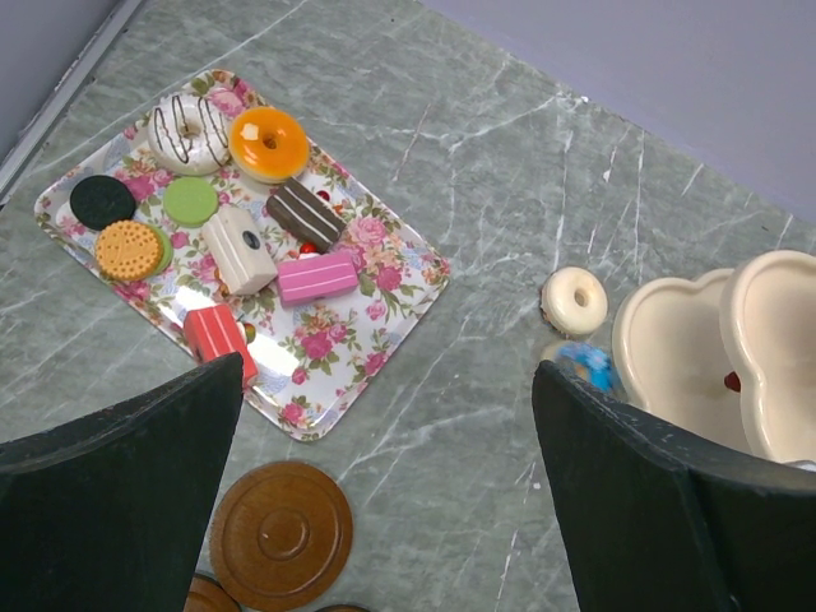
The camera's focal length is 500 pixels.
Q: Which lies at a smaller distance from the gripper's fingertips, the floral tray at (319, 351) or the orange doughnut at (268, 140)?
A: floral tray
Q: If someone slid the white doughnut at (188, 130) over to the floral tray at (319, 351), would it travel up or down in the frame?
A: down
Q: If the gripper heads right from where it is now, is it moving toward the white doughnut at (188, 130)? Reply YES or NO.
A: NO
